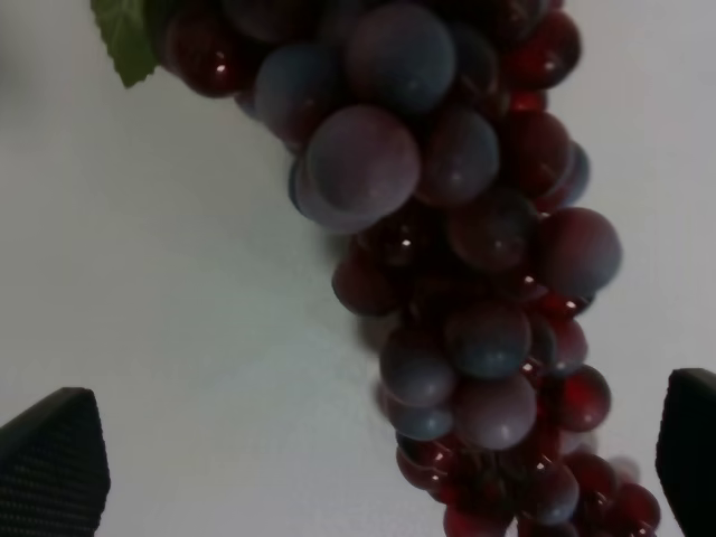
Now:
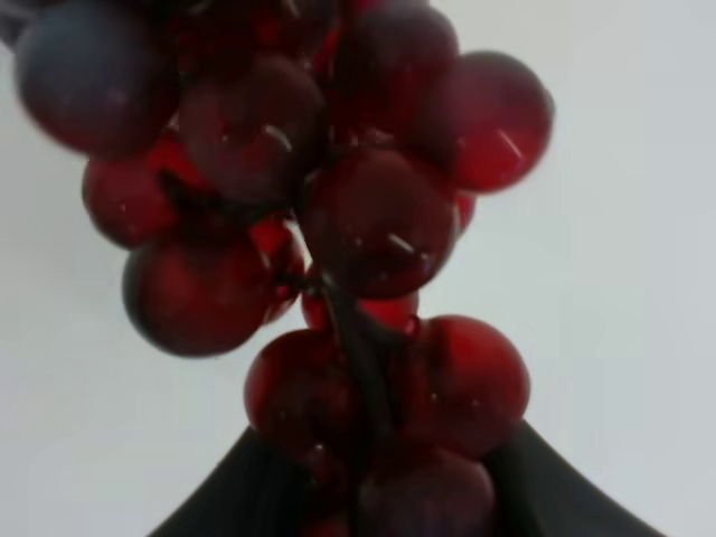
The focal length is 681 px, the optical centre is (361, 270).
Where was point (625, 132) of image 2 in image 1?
out of view
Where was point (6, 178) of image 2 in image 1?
[280, 365]
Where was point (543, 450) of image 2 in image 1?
on the gripper
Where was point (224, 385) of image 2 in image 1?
[419, 515]
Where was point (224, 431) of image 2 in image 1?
out of view
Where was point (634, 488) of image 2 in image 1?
out of view
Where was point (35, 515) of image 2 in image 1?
out of view
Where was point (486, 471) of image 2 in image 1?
on the gripper
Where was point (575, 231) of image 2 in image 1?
out of view
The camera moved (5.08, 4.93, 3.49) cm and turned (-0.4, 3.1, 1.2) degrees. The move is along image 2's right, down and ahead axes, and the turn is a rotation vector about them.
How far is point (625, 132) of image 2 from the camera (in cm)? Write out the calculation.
Same point in image 1: out of view, so can't triangulate
Depth by eye ~ 19.4 cm
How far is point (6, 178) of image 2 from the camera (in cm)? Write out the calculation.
Same point in image 1: (280, 365)
Lens distortion: small
Without the rotation = (280, 365) rotated by (0.4, -3.1, -1.2) degrees = (244, 363)
Shift in x = 244 - 6 = 238 px
Pixels from centre = 244 - 361 = -117 px
Depth = (focal length * move right - pixels from centre * move ahead) / shift = (681 * 5.08 - (-117) * 3.49) / 238 = (3459.48 - (-408.33)) / 238 = 3867.81 / 238 = 16.3 cm
